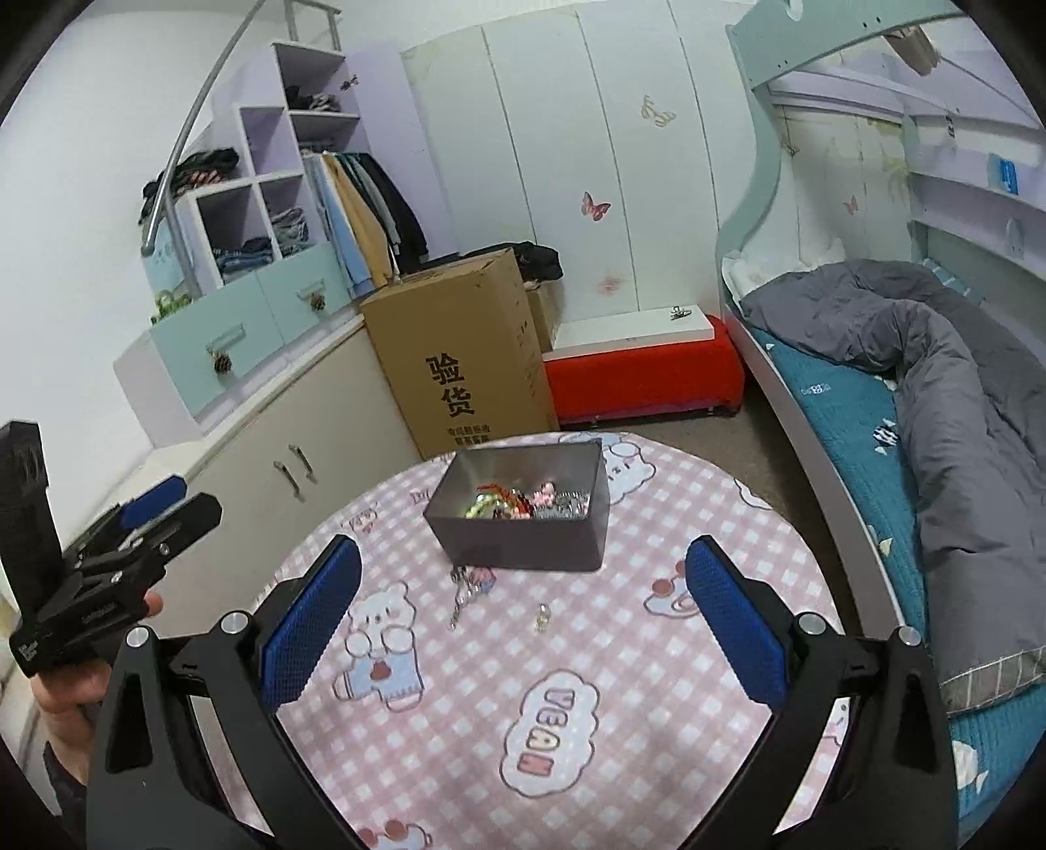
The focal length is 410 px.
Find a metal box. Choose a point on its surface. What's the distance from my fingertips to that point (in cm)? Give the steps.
Where the fingertips would meet: at (524, 537), depth ≈ 12.9 cm
Metal box: at (510, 544), depth ≈ 31.8 cm
Forward = object depth - fingertip depth = 31.8 - 12.9 = 18.9 cm
Right of the fingertips ≈ -1.0 cm
Down from the fingertips ≈ 5.9 cm
Total distance = √(forward² + right² + down²) = √(18.9² + (-1.0)² + 5.9²) = 19.8 cm
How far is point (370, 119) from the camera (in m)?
1.277
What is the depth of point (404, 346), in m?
1.190
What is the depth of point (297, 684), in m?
0.065
